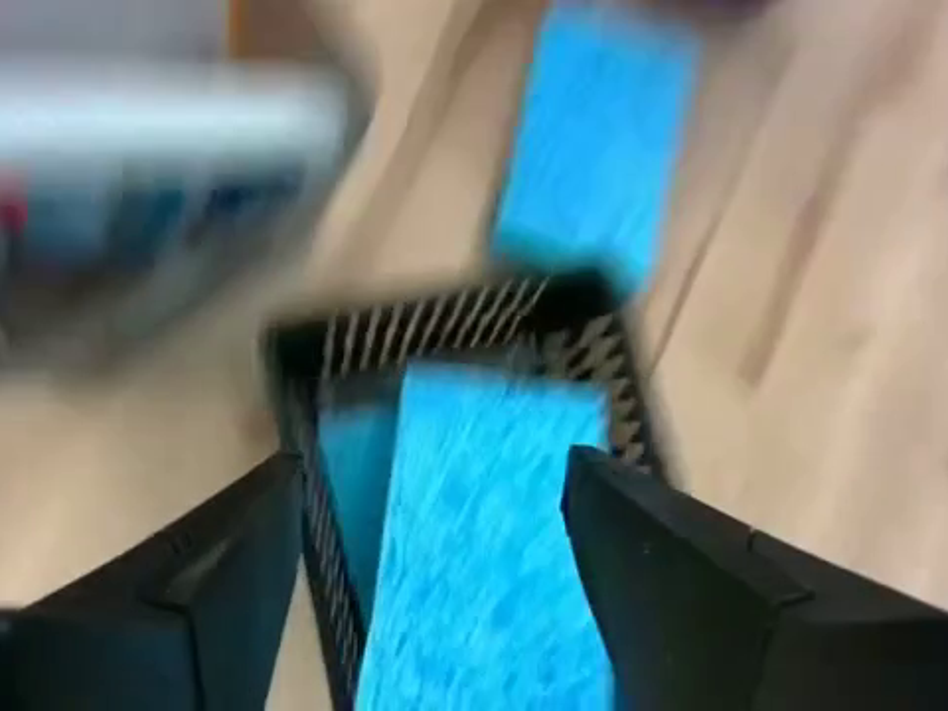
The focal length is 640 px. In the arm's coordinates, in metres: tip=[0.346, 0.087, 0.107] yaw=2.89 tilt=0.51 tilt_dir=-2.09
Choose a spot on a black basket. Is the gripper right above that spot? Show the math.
Black basket: at (457, 324)
Spot straight below the gripper: (369, 462)
Error right in the image: about 0.030 m
Error up in the image: about 0.046 m
Image right, in the arm's axes = (cos(yaw), sin(yaw)) = (cos(2.89), sin(2.89)) = (-0.969, 0.249)
Image up, in the arm's axes = (-sin(yaw), cos(yaw)) = (-0.249, -0.969)
Move = error right * image right + error up * image up = 0.030 * (-0.969, 0.249) + 0.046 * (-0.249, -0.969) = (-0.041, -0.037) m
Goal = tip + move = (0.346, 0.087) + (-0.041, -0.037) = (0.305, 0.050) m
Distance to move = sqrt((-0.041)^2 + (-0.037)^2) = 0.055 m
Lined up (within 0.02 m)? 0.055 >= 0.02, so no
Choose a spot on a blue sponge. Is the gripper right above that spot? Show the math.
Blue sponge: at (484, 534)
Spot straight below the gripper: (369, 462)
Error right in the image: about 0.030 m
Error up in the image: about -0.020 m
Image right, in the arm's axes = (cos(yaw), sin(yaw)) = (cos(2.89), sin(2.89)) = (-0.969, 0.249)
Image up, in the arm's axes = (-sin(yaw), cos(yaw)) = (-0.249, -0.969)
Move = error right * image right + error up * image up = 0.030 * (-0.969, 0.249) + (-0.020) * (-0.249, -0.969) = (-0.024, 0.027) m
Goal = tip + move = (0.346, 0.087) + (-0.024, 0.027) = (0.322, 0.114) m
Distance to move = sqrt((-0.024)^2 + 0.027^2) = 0.036 m
Lined up (within 0.02 m)? 0.036 >= 0.02, so no
